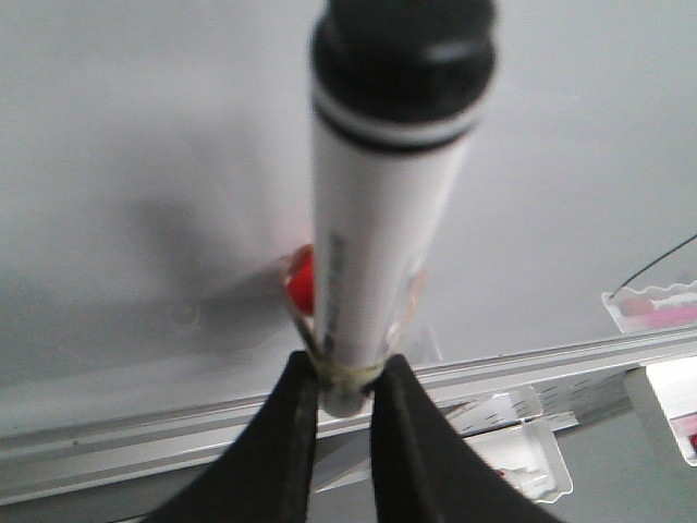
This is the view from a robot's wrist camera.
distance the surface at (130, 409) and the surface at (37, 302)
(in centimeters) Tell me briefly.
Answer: Estimated: 8.4 centimetres.
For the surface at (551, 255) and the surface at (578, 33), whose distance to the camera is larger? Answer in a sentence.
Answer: The surface at (551, 255) sits farther back.
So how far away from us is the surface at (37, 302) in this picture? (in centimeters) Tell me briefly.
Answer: 10.4 centimetres, roughly.
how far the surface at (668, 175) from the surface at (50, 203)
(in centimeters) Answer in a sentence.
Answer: It's about 12.6 centimetres.
